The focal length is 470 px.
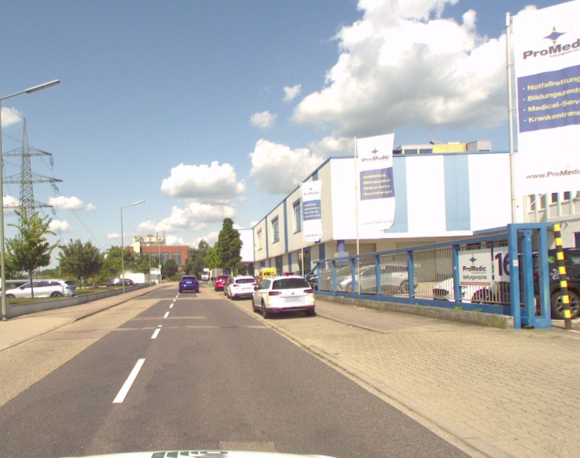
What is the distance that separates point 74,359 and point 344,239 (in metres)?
36.5

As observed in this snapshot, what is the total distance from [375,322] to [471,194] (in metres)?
31.2

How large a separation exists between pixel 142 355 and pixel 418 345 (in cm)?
519

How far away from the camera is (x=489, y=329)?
10.7 m

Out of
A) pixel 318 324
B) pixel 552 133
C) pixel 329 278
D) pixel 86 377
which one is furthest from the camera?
pixel 329 278

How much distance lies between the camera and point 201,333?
470 inches

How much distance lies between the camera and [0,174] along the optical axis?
52.9 ft

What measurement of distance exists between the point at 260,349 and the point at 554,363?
4.76 m

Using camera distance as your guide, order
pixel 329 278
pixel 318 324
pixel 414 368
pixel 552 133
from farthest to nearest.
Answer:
1. pixel 329 278
2. pixel 318 324
3. pixel 552 133
4. pixel 414 368

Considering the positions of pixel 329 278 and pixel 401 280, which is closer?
pixel 401 280

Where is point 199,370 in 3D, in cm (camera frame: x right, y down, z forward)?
(-144, 219, 710)

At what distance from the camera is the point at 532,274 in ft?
35.6

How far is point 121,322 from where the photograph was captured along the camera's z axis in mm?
14835

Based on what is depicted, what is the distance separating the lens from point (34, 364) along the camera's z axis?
24.9 ft

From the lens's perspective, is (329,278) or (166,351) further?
(329,278)

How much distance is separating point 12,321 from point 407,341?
13535mm

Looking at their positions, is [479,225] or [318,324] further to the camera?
[479,225]

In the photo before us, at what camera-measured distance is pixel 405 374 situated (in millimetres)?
7378

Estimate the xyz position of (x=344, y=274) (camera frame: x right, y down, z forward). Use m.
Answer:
(2.14, 2.04, 21.87)

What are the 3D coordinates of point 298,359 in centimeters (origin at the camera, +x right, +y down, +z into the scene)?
(9, 233, 860)

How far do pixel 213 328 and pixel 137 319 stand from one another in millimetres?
4445

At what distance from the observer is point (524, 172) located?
1224 centimetres

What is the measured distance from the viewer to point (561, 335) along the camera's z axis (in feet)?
31.6
